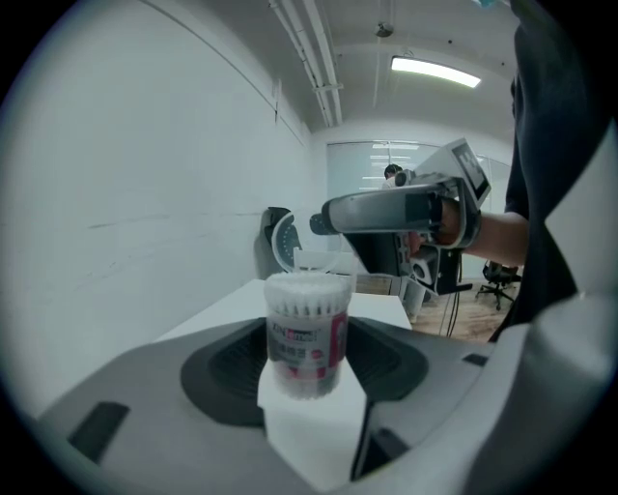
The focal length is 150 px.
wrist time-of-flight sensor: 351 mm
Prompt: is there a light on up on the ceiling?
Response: yes, there's a bright light on the ceiling.

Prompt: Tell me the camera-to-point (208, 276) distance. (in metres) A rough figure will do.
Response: 0.7 metres

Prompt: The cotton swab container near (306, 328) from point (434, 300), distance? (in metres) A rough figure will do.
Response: 2.3 metres

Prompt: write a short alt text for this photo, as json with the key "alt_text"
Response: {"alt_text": "fisheye view from a gripper in a white-walled room, with a person standing on the right"}

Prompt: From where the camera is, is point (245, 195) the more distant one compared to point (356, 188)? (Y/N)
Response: N

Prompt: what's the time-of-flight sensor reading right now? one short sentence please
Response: the time-of-flight sensor reads 351 mm.

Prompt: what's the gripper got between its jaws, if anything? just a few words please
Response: a clear tub of cotton swabs

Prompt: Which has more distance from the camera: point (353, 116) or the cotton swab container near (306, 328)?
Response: point (353, 116)

